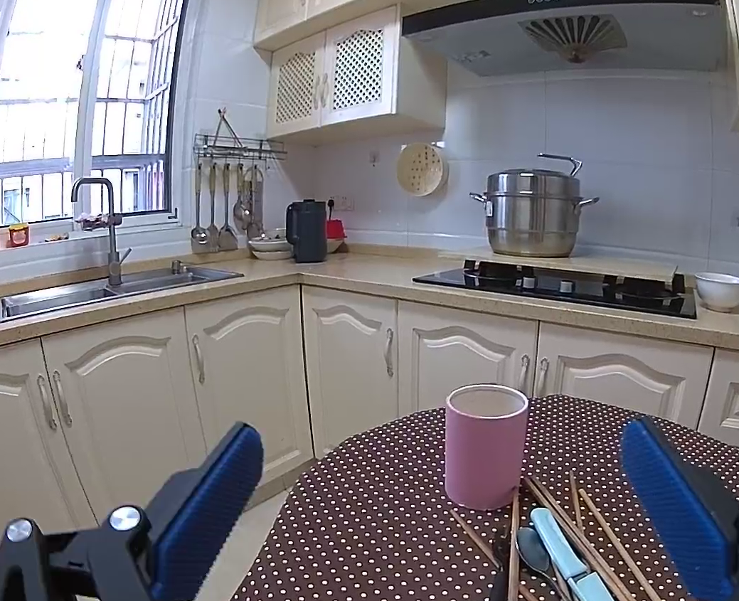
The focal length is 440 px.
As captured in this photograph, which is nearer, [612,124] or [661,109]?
[661,109]

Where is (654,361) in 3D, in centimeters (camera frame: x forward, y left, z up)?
(75.7, -58.1, -12.9)

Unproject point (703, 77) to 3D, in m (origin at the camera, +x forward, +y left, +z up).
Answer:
(0.943, -1.014, 0.719)

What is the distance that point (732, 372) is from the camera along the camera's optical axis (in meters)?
0.64

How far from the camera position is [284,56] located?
1.76 metres

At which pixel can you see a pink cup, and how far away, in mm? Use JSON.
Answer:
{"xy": [485, 446], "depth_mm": 380}

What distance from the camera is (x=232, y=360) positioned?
128.2cm

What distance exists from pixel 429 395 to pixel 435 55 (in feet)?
4.11

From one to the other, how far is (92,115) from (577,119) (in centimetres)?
179.9

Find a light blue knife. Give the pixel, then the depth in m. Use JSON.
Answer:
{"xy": [587, 587], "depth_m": 0.237}

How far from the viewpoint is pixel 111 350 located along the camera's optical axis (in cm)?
98.0

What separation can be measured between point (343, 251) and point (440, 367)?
1.01 m

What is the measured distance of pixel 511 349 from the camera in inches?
38.67

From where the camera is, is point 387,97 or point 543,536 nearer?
point 543,536

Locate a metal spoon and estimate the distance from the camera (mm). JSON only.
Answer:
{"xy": [533, 548], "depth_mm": 291}

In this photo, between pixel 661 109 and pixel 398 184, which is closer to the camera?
pixel 661 109

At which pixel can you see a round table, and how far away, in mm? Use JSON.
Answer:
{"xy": [366, 594], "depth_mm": 290}

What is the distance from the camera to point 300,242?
1.62 meters

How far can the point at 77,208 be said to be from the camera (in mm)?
1307

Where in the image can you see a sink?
(110, 284)

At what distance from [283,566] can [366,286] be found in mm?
965

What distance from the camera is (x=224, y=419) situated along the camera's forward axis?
1273mm
